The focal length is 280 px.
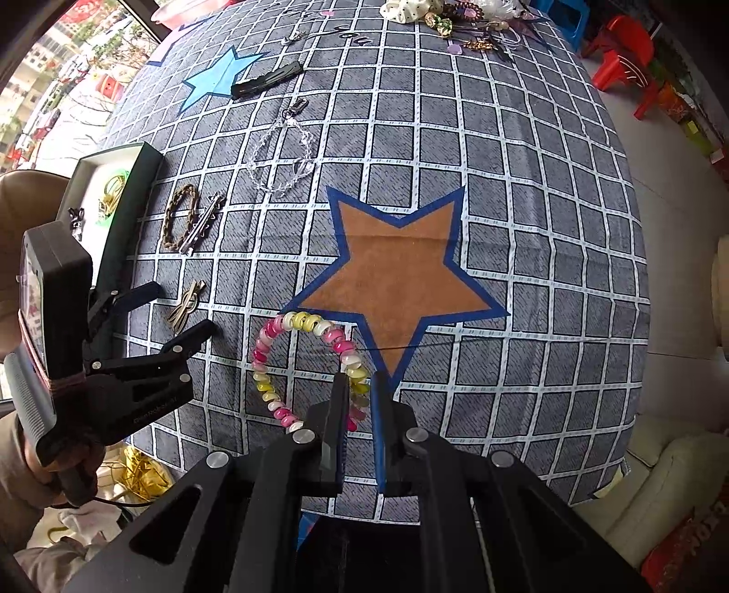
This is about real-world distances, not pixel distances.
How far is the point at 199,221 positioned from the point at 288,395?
16.9 cm

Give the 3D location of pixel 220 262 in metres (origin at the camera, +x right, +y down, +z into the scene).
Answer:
(-0.115, -0.041, 0.214)

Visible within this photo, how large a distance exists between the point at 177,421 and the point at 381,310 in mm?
220

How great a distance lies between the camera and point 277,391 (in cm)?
20.4

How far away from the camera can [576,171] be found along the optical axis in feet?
0.607

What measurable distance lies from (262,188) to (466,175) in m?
0.168

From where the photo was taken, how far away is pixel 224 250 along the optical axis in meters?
0.213

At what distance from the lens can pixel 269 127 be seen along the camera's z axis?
0.213m

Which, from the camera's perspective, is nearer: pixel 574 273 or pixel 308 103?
pixel 574 273

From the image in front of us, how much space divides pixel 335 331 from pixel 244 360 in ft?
0.357

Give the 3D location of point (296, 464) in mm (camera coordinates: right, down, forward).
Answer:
(-16, 40, 65)

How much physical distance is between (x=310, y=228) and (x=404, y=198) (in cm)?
7.6

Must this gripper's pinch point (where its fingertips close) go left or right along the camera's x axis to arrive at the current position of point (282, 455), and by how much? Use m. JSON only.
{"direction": "left", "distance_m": 0.021}

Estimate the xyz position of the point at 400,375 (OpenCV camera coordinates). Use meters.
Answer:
(0.031, 0.046, 0.197)

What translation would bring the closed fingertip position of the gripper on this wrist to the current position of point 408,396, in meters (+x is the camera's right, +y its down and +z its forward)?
(0.036, 0.025, 0.066)

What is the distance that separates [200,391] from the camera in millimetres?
213

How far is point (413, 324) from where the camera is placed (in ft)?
0.646

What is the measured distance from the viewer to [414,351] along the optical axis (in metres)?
0.196

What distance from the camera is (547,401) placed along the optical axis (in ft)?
0.600

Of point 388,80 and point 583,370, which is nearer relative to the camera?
point 583,370

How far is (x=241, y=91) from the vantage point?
213 millimetres

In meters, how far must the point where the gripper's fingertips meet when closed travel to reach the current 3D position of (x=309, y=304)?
0.094

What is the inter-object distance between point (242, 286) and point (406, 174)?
0.157 m

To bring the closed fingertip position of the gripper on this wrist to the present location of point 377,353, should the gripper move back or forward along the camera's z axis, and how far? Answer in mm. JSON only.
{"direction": "forward", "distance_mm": 70}
